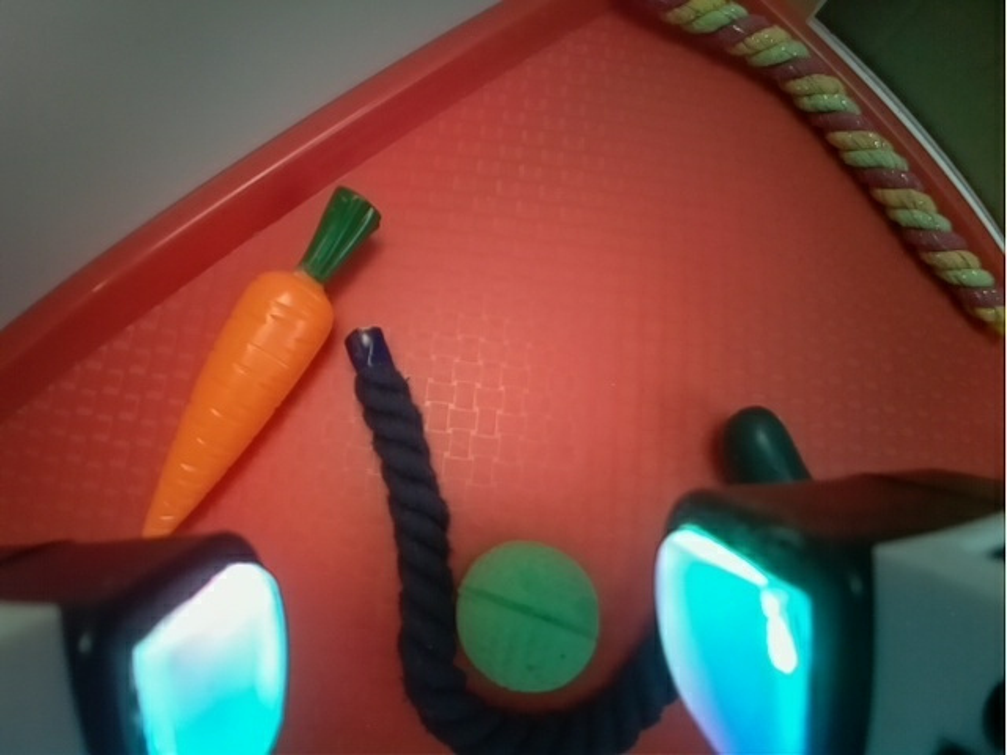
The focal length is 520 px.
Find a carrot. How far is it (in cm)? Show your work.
Location: (277, 326)
Edge pixels: (143, 528), (363, 198)
Size in pixels = sqrt((363 - 143)^2 + (528 - 198)^2) = 397 px
Physical size ≈ 12.4 cm
Distance = focal length * physical size / size in pixels = 520 * 12.4 / 397 = 16.2 cm
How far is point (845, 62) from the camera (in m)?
0.211
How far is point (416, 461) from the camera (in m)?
0.166
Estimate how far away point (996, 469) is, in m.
0.192
